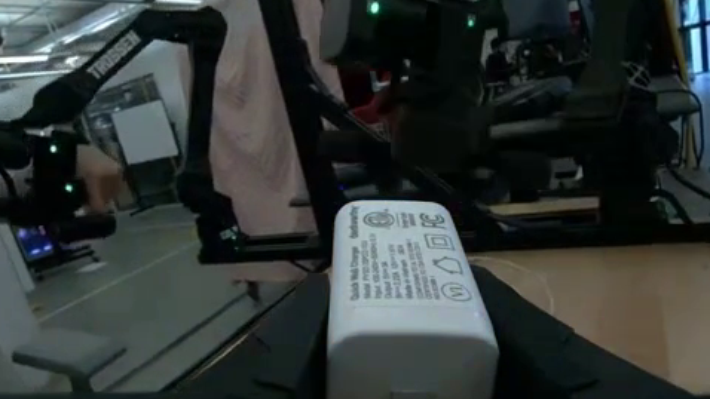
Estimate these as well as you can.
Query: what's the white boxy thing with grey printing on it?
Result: a wall charger
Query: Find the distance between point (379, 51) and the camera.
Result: It's roughly 36.2 cm from the lens.
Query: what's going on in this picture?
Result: a gripper is holding a white wall charger up close, with black robot arms, a table and a workspace floor behind it.
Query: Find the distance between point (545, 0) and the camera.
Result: 88.1 cm, roughly.
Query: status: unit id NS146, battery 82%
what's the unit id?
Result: NS146
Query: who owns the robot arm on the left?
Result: can't tell from the photo
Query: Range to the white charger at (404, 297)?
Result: Roughly 8.2 cm.
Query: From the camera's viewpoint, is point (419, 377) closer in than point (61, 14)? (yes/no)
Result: Yes.
